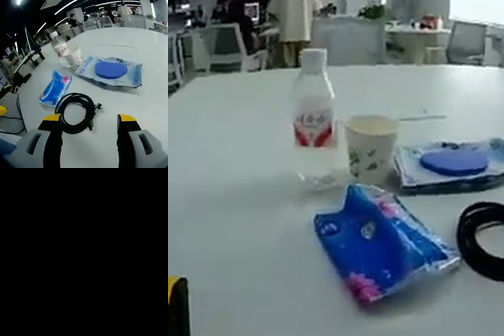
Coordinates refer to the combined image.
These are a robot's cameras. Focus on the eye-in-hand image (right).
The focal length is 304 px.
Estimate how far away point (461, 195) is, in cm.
37.6
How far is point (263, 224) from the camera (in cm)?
32.7
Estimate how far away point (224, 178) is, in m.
0.42
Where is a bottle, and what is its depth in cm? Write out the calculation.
Location: (313, 115)
Opposite edges: (292, 120), (333, 117)
Apparent size = √((333 - 292)² + (120 - 117)²) = 41 px
True size ≈ 4.9 cm
Depth = focal length × true size / apparent size = 304 × 4.9 / 41 = 36.3 cm
